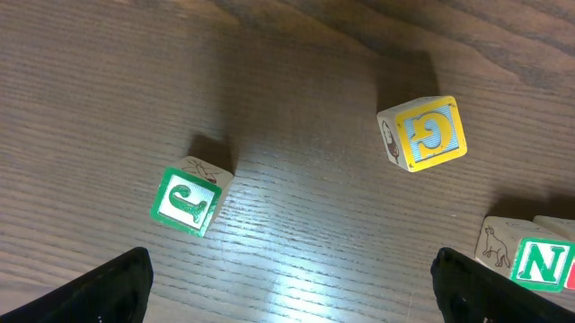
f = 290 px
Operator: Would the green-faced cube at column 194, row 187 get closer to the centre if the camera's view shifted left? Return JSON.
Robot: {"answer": "yes"}
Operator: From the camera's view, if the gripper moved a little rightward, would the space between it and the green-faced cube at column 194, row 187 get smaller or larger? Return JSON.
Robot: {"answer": "larger"}
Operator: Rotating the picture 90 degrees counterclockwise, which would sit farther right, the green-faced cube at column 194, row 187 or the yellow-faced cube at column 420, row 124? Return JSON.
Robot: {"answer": "the green-faced cube"}
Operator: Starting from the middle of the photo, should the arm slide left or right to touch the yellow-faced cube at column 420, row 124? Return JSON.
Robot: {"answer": "right"}
